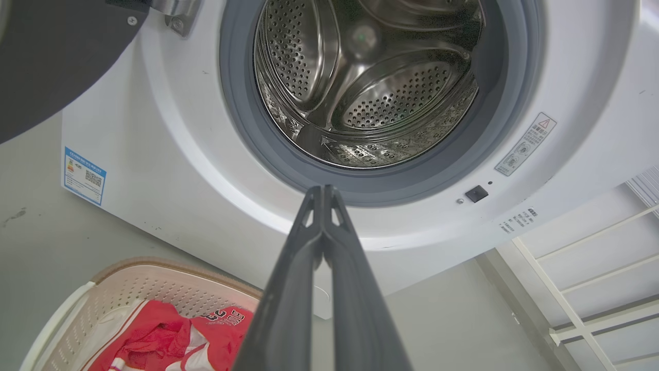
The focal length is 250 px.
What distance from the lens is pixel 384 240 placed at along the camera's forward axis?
1.366 feet

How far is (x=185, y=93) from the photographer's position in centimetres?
31.3

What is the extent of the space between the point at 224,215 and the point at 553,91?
0.458m

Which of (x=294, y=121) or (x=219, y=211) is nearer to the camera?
(x=219, y=211)

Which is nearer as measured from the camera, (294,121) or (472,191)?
(472,191)

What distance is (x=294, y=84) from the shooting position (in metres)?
0.682

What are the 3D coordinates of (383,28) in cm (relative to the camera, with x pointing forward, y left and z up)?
(56.7, -12.6, 34.2)

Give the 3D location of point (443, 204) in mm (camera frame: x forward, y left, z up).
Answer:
(369, -168, -38)

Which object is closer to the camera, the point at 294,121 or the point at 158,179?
the point at 158,179

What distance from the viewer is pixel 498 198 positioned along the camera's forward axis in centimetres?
34.4

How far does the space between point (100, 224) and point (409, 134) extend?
708 millimetres

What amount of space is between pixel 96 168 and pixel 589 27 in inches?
25.27

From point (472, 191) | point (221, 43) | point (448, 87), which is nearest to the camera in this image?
point (221, 43)

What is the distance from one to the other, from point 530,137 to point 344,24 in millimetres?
459

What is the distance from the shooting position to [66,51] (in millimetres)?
195

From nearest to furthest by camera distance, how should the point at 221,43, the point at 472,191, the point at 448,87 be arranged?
the point at 221,43 → the point at 472,191 → the point at 448,87

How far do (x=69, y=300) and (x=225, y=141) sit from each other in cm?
25.0

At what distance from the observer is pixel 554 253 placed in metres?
1.815

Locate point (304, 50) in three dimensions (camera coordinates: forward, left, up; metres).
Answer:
(0.629, 0.058, 0.320)

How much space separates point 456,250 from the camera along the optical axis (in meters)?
0.394

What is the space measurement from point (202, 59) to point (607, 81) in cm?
42.3

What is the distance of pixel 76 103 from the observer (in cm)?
31.9

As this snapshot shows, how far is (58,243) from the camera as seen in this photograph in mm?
407
